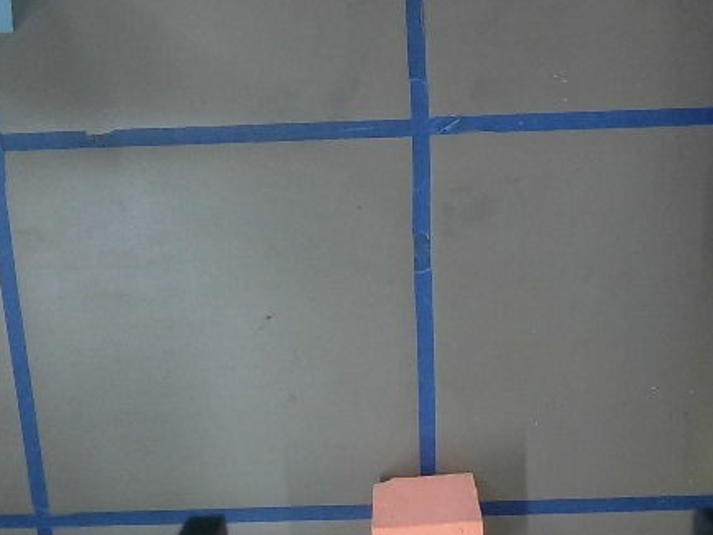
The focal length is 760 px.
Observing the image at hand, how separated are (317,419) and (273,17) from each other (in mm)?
239

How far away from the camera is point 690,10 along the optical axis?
40.8 cm

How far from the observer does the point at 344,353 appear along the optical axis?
46.4cm

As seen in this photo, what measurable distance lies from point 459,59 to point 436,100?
26 mm

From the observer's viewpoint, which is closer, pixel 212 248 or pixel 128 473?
pixel 212 248

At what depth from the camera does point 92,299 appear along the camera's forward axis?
46.6 centimetres

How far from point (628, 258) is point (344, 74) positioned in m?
0.196

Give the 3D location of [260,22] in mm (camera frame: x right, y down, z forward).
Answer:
(-53, -136, 425)

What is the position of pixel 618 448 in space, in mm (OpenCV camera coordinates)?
(162, 112, 466)

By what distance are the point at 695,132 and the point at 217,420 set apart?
331mm

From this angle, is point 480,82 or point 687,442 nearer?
point 480,82

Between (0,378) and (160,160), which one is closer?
(160,160)

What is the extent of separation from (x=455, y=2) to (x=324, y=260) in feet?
0.536

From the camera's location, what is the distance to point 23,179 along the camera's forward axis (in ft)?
1.486

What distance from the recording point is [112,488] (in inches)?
19.38

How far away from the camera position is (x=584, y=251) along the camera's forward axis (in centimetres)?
44.1

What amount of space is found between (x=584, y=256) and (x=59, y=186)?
1.009ft

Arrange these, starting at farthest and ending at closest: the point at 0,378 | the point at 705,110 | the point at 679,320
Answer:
the point at 0,378 → the point at 679,320 → the point at 705,110

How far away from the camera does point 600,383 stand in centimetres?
45.7

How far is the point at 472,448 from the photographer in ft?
1.548

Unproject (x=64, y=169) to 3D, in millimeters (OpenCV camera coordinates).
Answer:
(-168, -57, 450)

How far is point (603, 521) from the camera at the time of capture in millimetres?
476

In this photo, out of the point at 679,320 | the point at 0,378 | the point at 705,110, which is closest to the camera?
the point at 705,110
